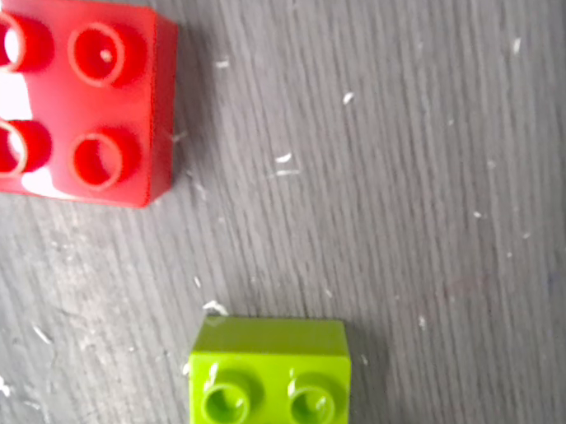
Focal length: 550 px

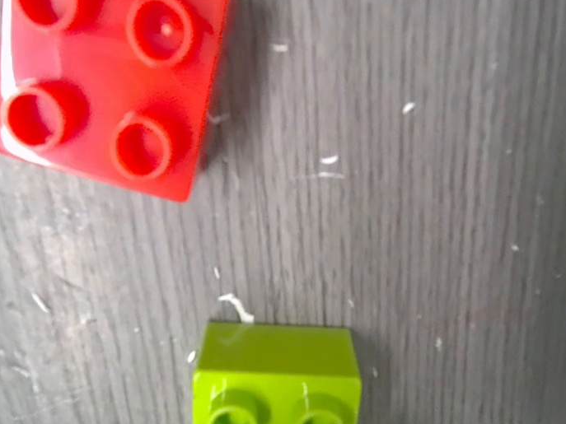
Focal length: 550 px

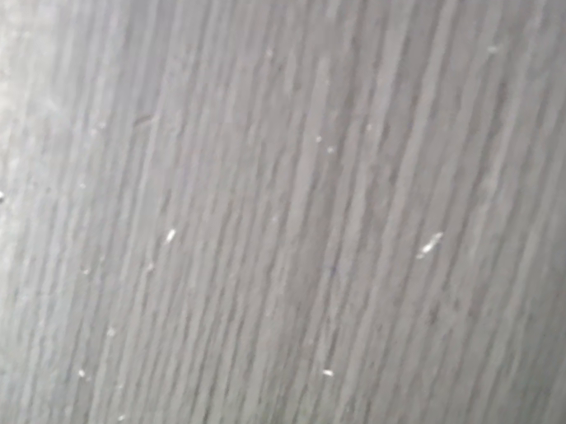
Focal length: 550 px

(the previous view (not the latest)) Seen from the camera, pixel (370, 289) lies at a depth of 114 mm.
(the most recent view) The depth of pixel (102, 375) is 108 mm.
